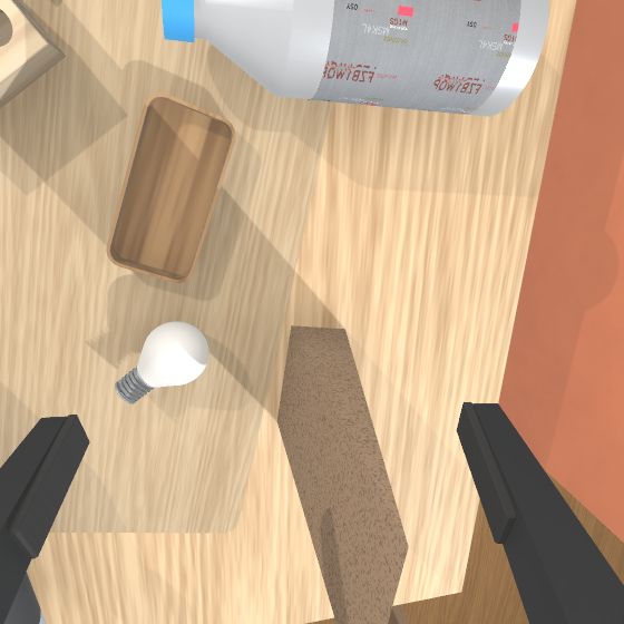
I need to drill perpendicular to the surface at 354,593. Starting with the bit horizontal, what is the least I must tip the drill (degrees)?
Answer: 0
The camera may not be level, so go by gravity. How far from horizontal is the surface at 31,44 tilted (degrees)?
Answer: 0
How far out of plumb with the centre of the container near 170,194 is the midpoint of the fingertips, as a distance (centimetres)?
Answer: 4.6
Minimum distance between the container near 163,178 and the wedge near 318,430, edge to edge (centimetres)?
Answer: 7.3
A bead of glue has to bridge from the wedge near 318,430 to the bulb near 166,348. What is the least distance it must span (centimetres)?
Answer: 5.3
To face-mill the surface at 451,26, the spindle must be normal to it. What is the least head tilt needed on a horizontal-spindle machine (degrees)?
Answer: 85
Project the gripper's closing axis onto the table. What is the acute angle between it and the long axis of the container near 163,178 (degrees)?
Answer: 67
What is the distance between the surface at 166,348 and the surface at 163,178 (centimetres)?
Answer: 9.4
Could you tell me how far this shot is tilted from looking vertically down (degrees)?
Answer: 24
